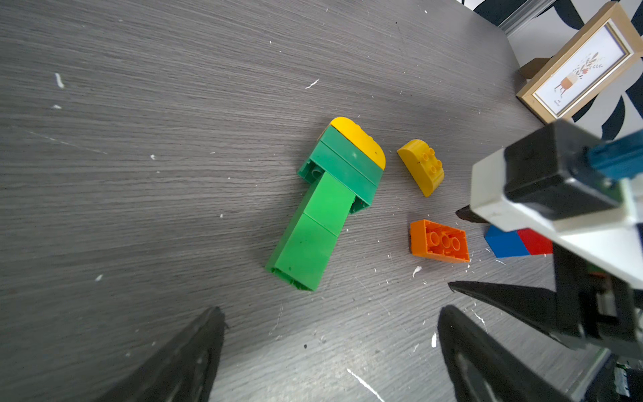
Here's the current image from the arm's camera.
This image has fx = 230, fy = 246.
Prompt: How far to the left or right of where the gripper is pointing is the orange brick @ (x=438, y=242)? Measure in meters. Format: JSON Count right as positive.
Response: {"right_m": 0.113}

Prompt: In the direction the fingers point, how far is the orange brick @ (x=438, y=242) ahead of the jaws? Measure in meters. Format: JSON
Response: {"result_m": 0.121}

